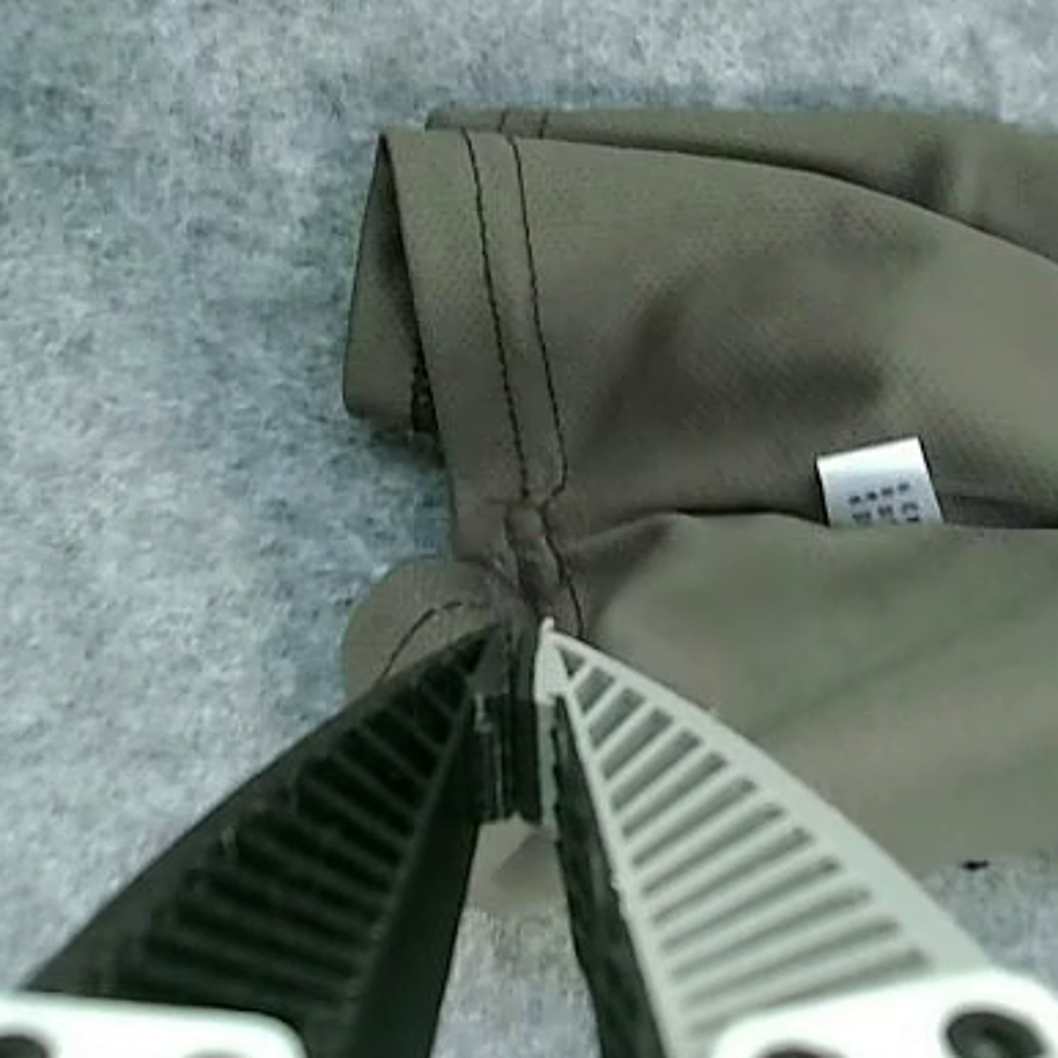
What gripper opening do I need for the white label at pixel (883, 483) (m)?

The true width of the white label at pixel (883, 483) is 0.018 m.

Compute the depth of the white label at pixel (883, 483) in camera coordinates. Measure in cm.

Looking through the camera, the white label at pixel (883, 483) is about 20.3 cm away.

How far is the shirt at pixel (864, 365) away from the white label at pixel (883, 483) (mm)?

distance from the shirt at pixel (864, 365) to the white label at pixel (883, 483) is roughly 20 mm

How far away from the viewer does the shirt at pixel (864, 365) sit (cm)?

In this image, the depth of the shirt at pixel (864, 365) is roughly 19.8 cm.

